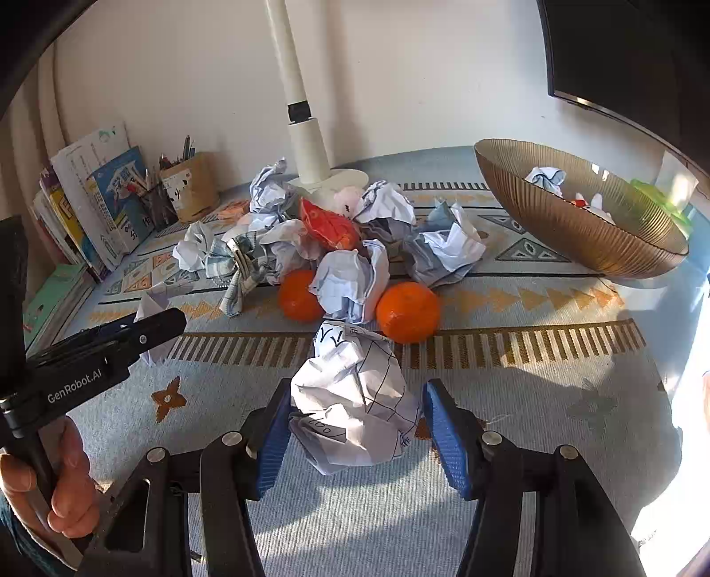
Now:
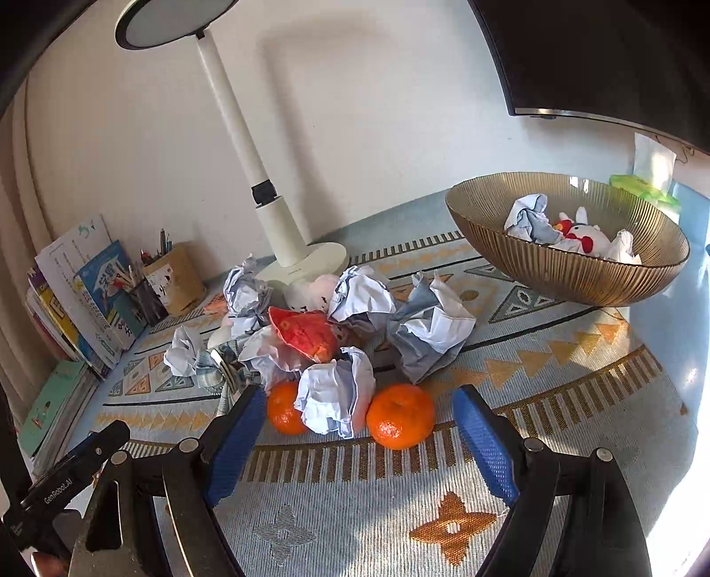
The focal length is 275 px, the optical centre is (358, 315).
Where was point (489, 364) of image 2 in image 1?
[491, 291]
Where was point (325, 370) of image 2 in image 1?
[347, 254]
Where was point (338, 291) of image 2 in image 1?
[365, 198]
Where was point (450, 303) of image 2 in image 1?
[466, 224]
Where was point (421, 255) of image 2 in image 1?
[440, 194]
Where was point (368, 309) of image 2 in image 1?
[392, 215]
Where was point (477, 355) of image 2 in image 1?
[481, 282]
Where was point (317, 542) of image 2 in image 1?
hidden
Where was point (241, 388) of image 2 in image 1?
[254, 274]
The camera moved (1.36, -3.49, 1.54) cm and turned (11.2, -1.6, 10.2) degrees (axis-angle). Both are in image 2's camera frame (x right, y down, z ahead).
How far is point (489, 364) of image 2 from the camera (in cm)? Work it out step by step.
In image 1: (491, 291)
Lens distortion: too large to triangulate
Depth ≈ 18.1 cm
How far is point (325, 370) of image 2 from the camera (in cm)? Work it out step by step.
In image 1: (347, 254)
Lens distortion: small
Without the rotation = (347, 254) rotated by (-11.2, 1.6, -10.2) degrees = (349, 311)
Parallax in y = 311 − 370 = -59 px
Pixels from centre = 311 − 315 = -4 px
Depth = (focal length × move down − pixels from centre × move ahead) / parallax = (275 × (-3.49) − (-4) × 1.54) / (-59) = (-959.75 − (-6.16)) / (-59) = -953.59 / (-59) = 16.2 cm
